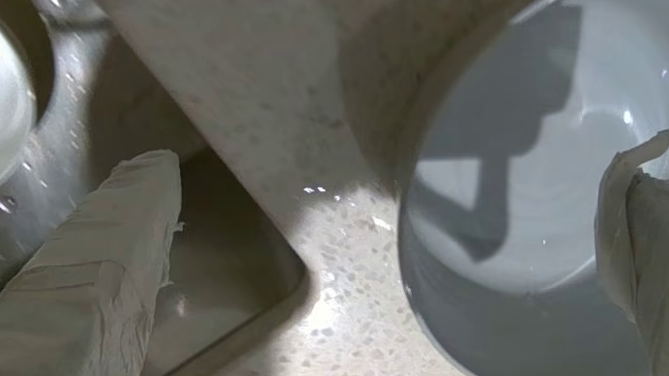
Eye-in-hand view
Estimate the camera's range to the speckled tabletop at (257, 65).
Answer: 0.196 meters
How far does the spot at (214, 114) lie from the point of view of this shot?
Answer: 0.196 meters
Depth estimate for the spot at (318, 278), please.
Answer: 0.218 meters
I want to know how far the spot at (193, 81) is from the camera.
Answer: 0.192 meters
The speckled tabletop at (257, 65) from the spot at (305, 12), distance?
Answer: 0.022 meters
